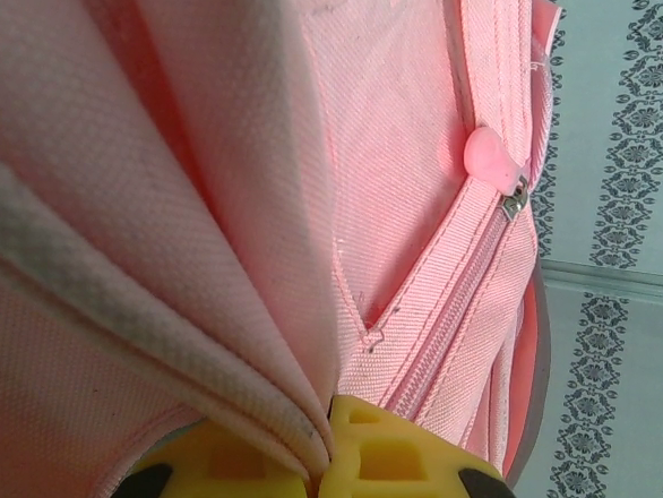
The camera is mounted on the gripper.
How much distance lies between the surface at 224,248 and the surface at 362,213, point to point? [centimetres]
Roughly 5.1cm in a straight line.

Looking at this photo, is the surface at 224,248 or the surface at 617,60 farther from where the picture was taken?
Looks like the surface at 617,60.

Distance of the surface at 104,374 from the lens? [centimetres]
Roughly 6.5cm from the viewpoint.

Quick one: how much further out is the surface at 362,213 than the surface at 181,147? [centimetres]
Roughly 4.4cm.

If I'm looking through this camera, how far away is the surface at 39,381? [centimetres]
6.4cm.

Could you work out the distance between the surface at 617,60 and the surface at 39,381? [centimetres]
Close to 66.0cm.

